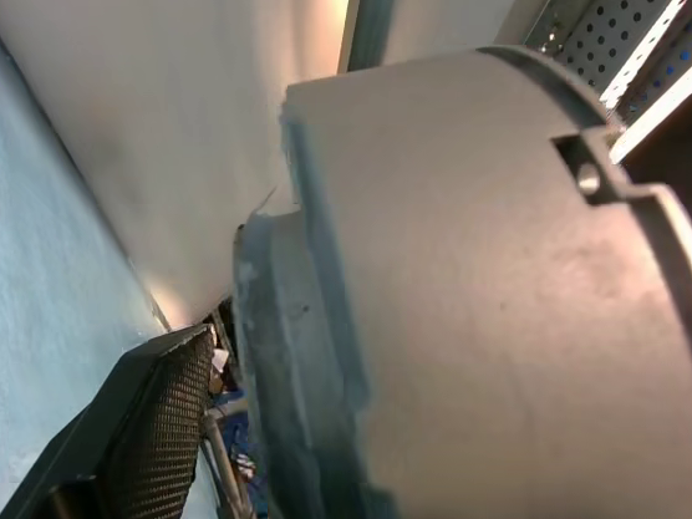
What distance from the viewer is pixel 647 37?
18.73 inches

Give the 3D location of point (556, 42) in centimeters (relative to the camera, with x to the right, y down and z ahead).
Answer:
(22.1, -22.7, 52.4)

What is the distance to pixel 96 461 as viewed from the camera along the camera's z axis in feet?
0.197

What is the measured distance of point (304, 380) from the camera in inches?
2.58

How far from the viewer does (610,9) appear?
47.2cm

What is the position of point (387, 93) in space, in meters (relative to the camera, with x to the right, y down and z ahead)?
(0.006, -0.024, 0.073)

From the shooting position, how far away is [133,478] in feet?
0.217

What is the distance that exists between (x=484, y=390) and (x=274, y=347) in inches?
1.10

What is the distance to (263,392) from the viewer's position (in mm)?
67

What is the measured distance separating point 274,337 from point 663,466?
0.048 m

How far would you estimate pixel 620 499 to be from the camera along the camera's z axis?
54mm

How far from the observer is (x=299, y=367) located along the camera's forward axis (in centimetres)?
6.6

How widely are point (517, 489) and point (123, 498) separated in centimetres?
5.0

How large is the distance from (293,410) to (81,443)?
2.9 centimetres

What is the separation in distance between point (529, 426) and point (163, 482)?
0.180ft

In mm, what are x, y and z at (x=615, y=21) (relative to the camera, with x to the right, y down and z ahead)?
(260, -230, 484)

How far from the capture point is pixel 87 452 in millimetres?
62

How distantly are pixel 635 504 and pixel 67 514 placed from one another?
6.6 centimetres
